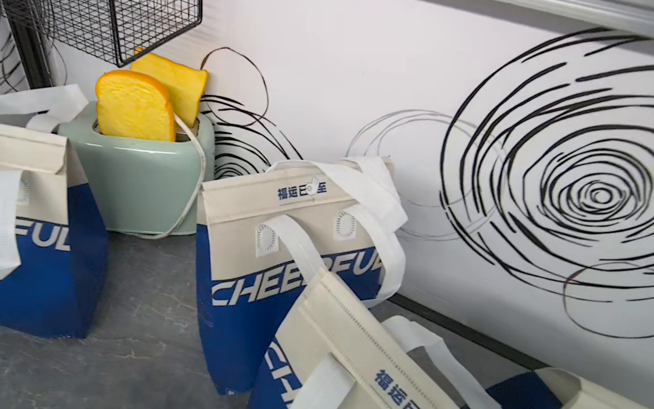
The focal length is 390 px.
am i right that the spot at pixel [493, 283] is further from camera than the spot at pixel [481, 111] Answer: yep
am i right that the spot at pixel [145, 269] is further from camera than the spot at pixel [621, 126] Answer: yep
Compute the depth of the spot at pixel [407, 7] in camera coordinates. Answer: about 0.455 m
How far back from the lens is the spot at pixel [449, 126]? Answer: about 0.513 m
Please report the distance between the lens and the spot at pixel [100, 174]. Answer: about 0.510 m
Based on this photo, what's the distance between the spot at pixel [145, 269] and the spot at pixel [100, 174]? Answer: about 0.149 m
